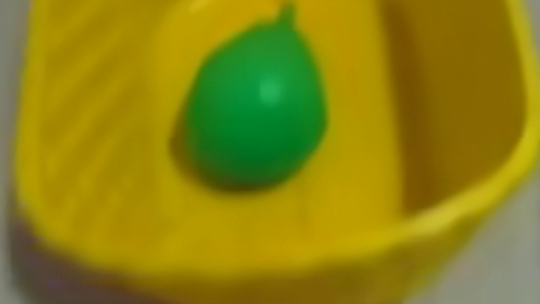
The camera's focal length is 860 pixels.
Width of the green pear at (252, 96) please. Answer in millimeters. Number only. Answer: 64
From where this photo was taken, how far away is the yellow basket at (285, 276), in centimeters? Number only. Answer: 27.6
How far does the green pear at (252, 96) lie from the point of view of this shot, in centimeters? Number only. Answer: 36.2
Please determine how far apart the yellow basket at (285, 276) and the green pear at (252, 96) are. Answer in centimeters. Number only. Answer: 11.8
